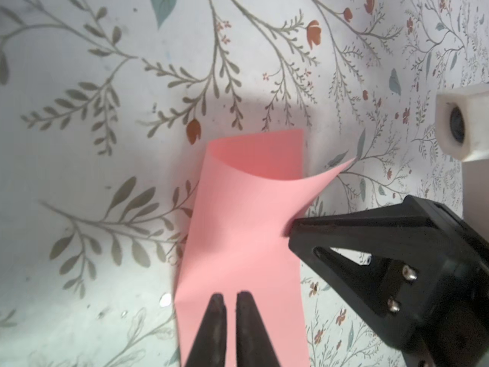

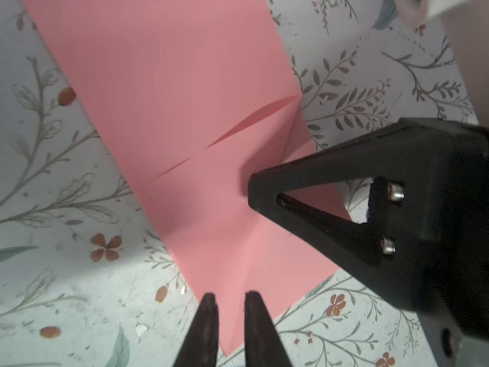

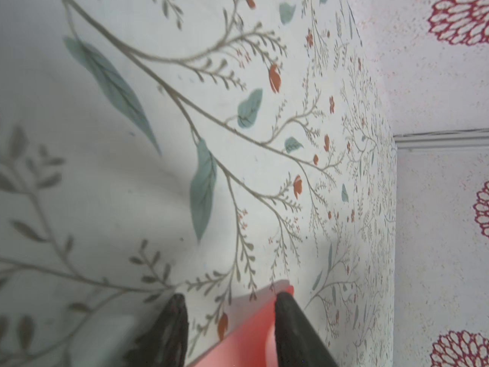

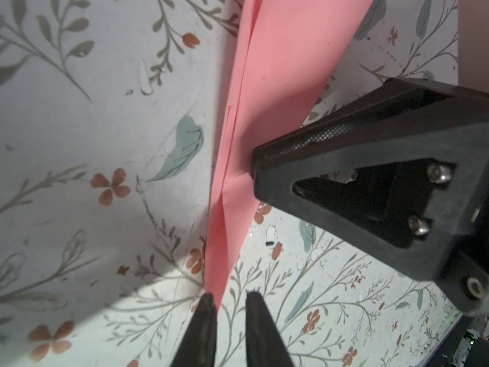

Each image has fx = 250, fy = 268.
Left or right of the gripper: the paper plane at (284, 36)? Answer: right
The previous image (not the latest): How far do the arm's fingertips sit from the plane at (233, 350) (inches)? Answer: 1.9
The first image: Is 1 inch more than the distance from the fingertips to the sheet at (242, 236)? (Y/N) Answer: N
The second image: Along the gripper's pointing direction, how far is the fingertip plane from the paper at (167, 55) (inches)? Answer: 2.6
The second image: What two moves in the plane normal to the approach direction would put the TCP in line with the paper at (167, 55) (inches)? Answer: 1.1 left, then 3.0 up
